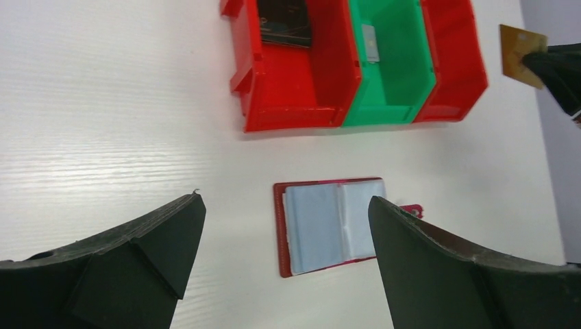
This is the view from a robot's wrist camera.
from the fingertips, is the gold card under 0.2 m away
True or false?

false

